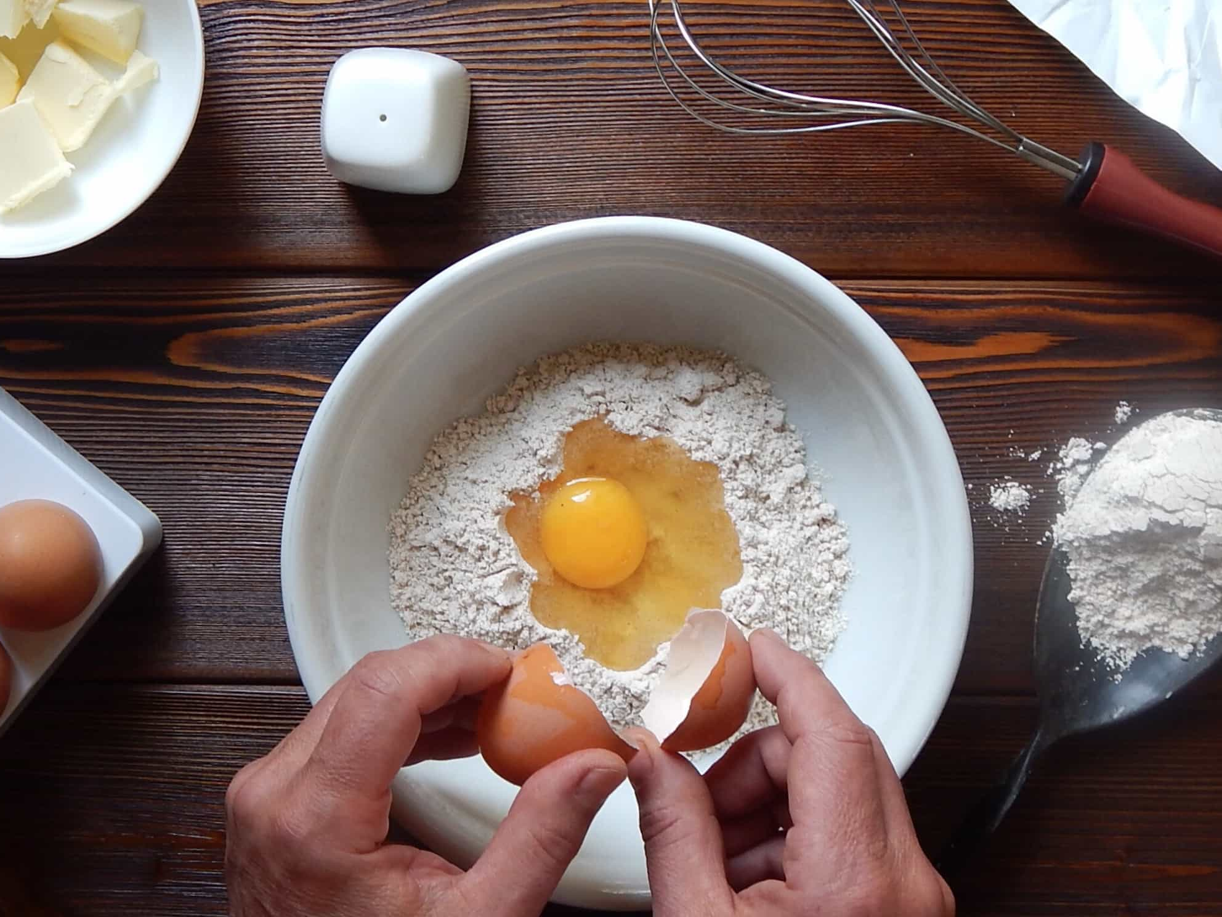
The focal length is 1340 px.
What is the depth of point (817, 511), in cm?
44.3
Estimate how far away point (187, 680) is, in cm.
46.7
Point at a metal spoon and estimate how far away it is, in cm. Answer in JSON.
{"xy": [1090, 677], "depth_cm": 44.8}
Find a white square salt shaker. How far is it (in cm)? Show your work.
Location: (396, 119)
Opposite edges: (323, 105), (464, 134)
Apparent size = √((464 − 323)² + (134 − 105)²) = 144 px
Physical size ≈ 4.7 cm
Distance from the camera = focal length × physical size / apparent size = 1340 × 4.7 / 144 = 43.7 cm
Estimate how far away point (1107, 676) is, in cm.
44.8
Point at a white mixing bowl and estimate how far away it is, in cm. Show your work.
Location: (634, 304)
Opposite edges: (294, 482), (957, 466)
Apparent size = √((957 − 294)² + (482 − 466)²) = 663 px
Physical size ≈ 20.8 cm
Distance from the camera = focal length × physical size / apparent size = 1340 × 20.8 / 663 = 42.0 cm
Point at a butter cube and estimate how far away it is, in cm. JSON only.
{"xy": [13, 155], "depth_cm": 44.6}
